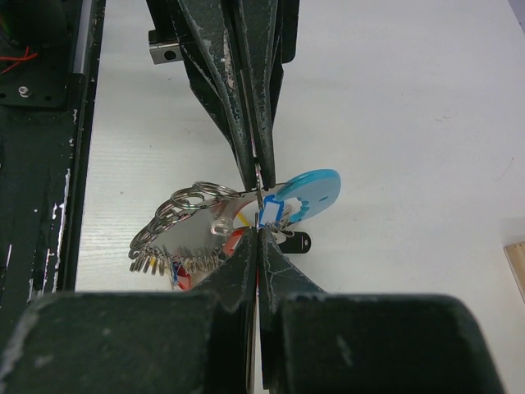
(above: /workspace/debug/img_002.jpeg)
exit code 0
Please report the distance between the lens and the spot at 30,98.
31.5 centimeters

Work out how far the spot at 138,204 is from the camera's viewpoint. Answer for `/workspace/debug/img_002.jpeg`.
31.2 centimeters

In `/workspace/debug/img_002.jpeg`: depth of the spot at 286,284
8.3 centimeters

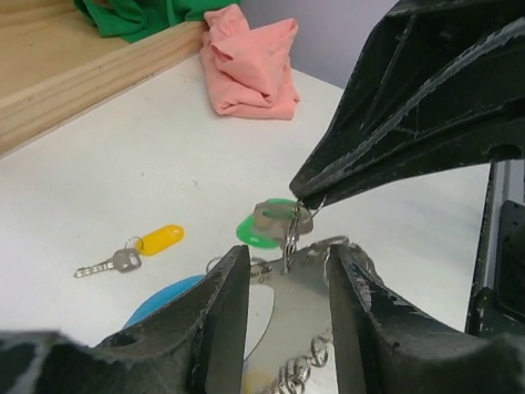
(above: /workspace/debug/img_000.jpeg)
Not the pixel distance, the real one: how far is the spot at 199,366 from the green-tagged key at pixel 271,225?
10.6 centimeters

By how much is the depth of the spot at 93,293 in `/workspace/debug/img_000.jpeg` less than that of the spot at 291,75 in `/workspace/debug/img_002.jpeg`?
6.5 centimeters

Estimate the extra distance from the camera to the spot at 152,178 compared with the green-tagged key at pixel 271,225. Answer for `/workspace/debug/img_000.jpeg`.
29.4 centimeters

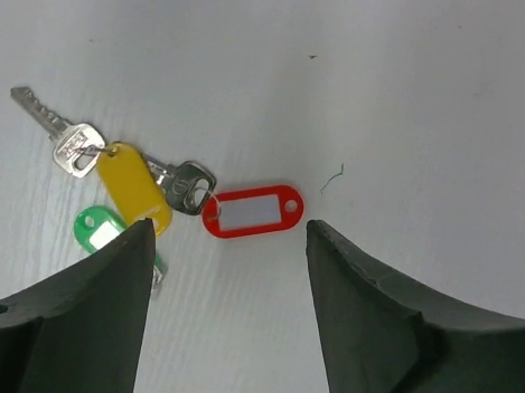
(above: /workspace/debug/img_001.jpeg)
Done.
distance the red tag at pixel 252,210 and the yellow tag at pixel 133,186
5.8 centimeters

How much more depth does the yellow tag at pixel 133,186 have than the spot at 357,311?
11.2 centimeters

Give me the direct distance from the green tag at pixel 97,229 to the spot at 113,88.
6.8 centimeters

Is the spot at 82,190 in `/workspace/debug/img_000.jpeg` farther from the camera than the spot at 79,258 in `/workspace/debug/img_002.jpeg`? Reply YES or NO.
YES

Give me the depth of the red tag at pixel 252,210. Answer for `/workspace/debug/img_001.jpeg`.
21.3 centimeters

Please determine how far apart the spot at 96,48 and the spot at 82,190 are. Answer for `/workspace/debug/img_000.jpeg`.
31.8 centimeters

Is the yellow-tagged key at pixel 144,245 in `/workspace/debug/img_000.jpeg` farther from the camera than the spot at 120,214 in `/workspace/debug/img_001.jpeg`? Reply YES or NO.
YES

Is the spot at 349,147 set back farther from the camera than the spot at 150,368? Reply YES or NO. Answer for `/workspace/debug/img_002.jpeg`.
YES

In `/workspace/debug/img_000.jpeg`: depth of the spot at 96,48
65.8 centimeters

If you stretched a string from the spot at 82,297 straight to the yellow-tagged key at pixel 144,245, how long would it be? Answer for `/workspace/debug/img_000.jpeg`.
6.9 centimeters

